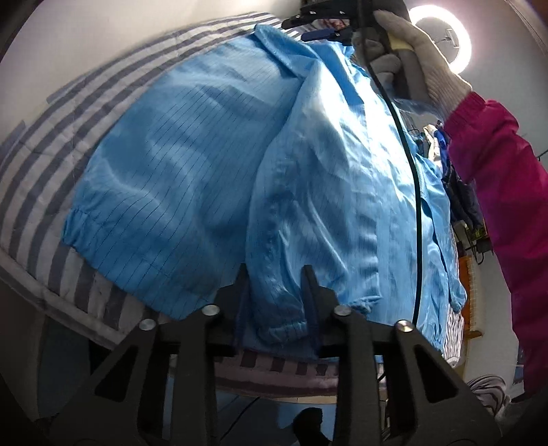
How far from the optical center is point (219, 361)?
10.2 cm

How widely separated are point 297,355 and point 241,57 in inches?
12.21

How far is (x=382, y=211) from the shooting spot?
251 millimetres

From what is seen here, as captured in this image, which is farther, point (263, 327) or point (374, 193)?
point (374, 193)

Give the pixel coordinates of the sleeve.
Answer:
[284,319]

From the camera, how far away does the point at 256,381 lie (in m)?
0.11

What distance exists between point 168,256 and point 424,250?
0.38 m

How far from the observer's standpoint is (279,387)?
11.2 centimetres

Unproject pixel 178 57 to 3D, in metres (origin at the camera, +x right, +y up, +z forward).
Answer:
(-0.097, 0.166, 0.152)

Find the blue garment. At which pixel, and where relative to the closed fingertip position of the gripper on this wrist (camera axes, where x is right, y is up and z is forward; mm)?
(206, 154), offset (-47, 80, 8)

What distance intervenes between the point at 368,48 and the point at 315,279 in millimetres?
210

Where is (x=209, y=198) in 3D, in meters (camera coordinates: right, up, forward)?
(-0.041, 0.013, 0.132)

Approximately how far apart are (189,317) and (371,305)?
0.17m

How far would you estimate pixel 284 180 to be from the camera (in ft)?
0.47

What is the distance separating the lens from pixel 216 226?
0.425ft

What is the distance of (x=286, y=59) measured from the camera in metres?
0.26

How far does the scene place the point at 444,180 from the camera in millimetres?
456

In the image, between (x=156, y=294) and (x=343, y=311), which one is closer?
(x=343, y=311)

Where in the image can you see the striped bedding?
[41, 165]

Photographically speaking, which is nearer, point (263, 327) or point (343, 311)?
point (343, 311)
